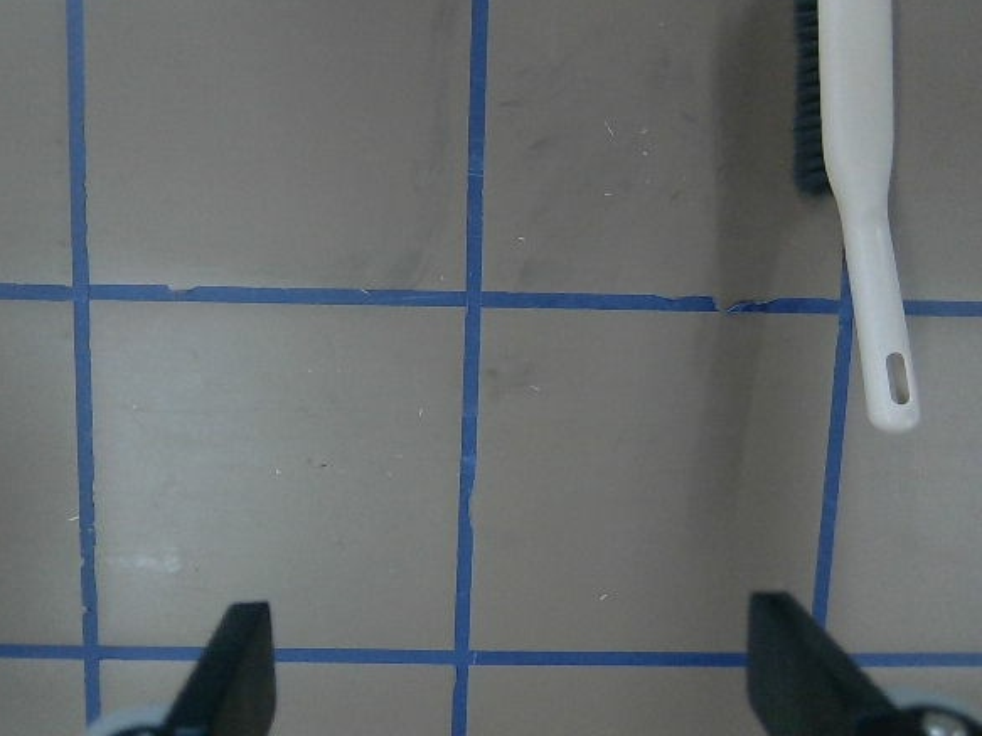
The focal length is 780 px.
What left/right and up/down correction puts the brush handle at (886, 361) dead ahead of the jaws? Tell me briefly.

222 millimeters right and 17 millimeters up.

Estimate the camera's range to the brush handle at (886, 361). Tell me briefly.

Roughly 418 millimeters.

